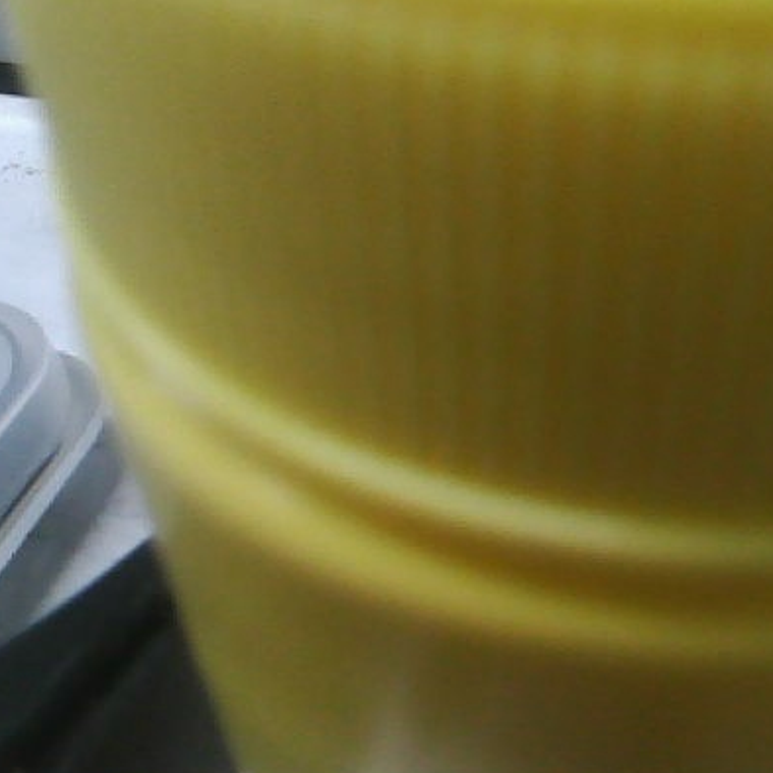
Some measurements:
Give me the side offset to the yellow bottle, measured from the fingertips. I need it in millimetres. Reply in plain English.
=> Close to 4 mm right.
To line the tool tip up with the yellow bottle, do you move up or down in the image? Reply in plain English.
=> Needs to go up.
